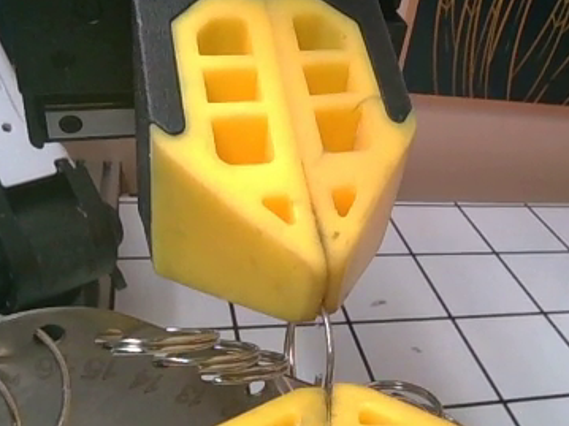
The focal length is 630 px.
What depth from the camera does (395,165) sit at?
0.115 meters

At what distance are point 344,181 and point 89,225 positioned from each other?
316mm

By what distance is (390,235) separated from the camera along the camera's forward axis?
0.685 m

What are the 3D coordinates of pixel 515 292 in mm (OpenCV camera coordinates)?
(234, 80, 624)

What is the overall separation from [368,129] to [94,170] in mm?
632

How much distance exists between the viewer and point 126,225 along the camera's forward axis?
2.093ft

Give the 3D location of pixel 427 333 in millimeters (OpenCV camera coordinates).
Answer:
(127, 106, 552)

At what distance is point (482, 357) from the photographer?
53.5 centimetres

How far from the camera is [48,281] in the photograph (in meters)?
0.380

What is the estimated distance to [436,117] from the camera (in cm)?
78.6

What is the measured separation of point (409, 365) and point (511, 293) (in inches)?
6.61

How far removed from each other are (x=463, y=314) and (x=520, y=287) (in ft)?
0.293

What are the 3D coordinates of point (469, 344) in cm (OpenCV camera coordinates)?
(16.3, 11.5, 54.7)

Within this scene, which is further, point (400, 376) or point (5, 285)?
point (400, 376)

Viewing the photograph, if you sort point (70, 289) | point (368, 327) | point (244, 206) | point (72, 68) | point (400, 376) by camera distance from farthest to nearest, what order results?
point (368, 327), point (400, 376), point (70, 289), point (72, 68), point (244, 206)

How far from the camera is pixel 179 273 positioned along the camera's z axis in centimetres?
12.0

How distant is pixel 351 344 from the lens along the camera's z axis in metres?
0.529

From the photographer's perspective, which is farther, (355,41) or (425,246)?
(425,246)

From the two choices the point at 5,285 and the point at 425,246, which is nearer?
the point at 5,285

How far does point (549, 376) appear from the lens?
52.4 cm

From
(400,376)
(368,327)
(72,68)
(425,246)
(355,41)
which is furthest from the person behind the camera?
(425,246)

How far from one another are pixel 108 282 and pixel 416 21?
0.453 m

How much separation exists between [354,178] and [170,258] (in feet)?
0.124
